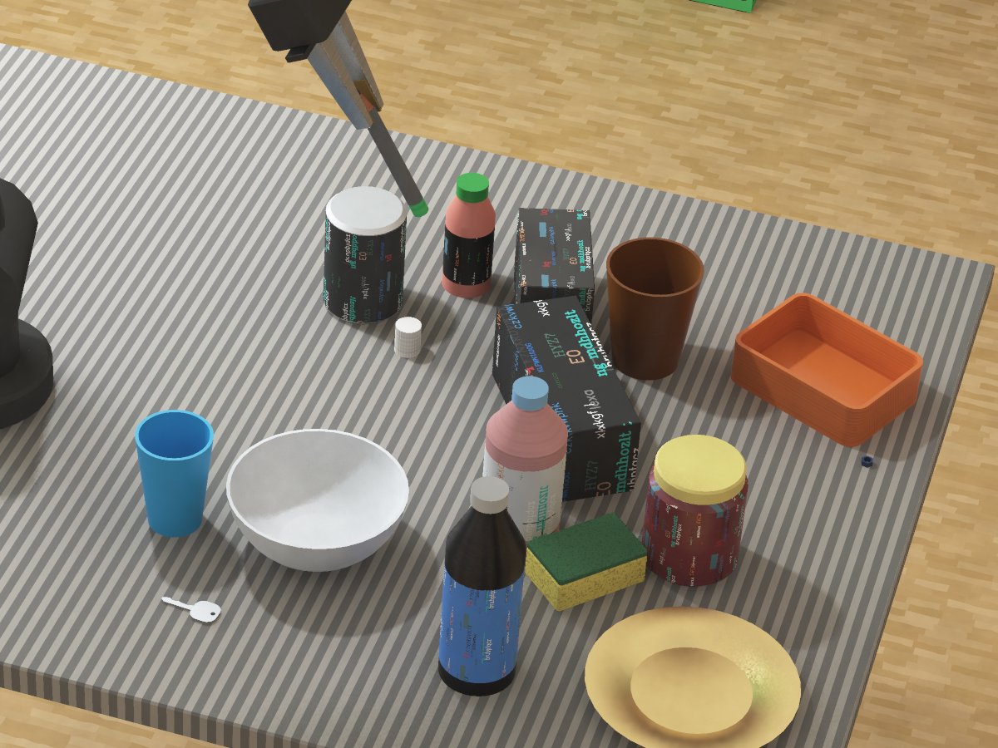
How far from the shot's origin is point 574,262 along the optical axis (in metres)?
2.99

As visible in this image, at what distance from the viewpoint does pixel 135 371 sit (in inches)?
116.42

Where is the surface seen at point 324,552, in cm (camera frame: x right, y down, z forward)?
(-14.4, 14.7, 270.0)

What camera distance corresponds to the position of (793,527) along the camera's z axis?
2842 mm

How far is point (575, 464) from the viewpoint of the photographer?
2.83 m

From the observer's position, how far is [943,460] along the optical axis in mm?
4040

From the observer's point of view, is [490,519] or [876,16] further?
[876,16]

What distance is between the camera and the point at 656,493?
2.73m

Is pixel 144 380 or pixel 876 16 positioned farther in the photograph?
pixel 876 16

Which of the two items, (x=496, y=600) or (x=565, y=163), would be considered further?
(x=565, y=163)

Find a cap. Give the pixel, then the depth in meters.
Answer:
(407,337), 2.979 meters

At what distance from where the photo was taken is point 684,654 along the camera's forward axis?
2.71 meters

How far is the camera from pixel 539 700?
104.71 inches

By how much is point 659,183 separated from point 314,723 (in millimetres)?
1949

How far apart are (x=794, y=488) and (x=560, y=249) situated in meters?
0.32

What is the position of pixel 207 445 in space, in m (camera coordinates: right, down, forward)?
(-0.244, 0.060, 2.737)

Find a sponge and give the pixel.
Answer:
(585, 561)

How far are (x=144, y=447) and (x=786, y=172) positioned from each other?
1.90 meters

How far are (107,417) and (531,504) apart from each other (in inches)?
16.06
